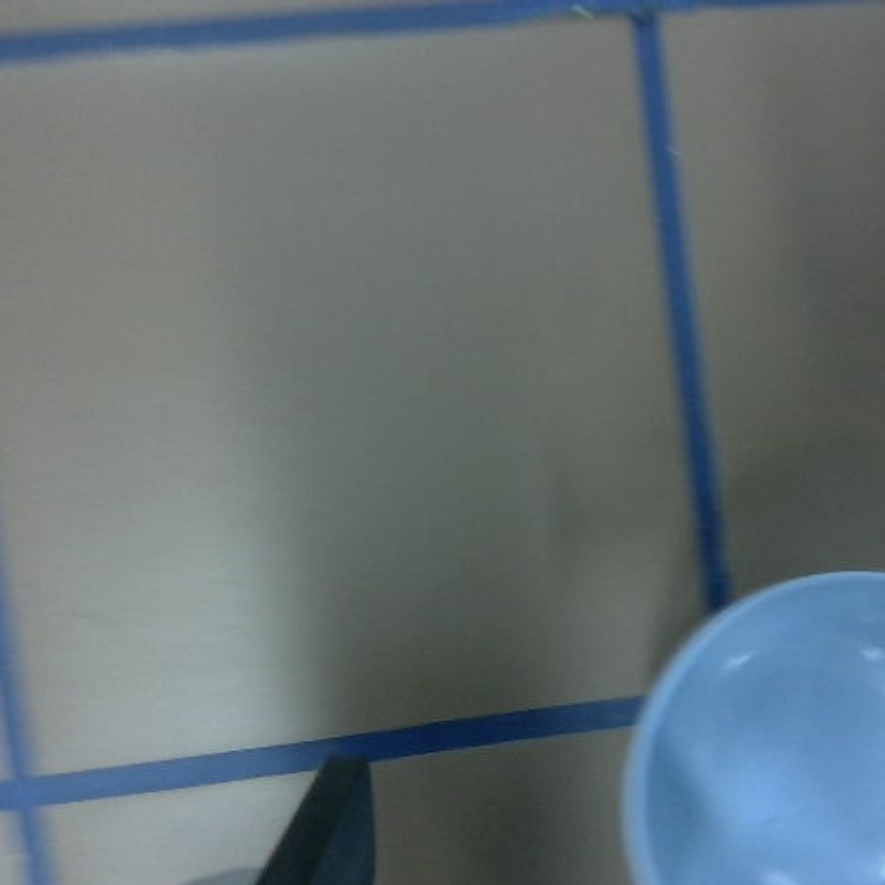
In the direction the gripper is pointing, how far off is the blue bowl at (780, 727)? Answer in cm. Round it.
17 cm.

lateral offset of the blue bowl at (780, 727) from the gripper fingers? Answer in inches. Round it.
Right 3 in.

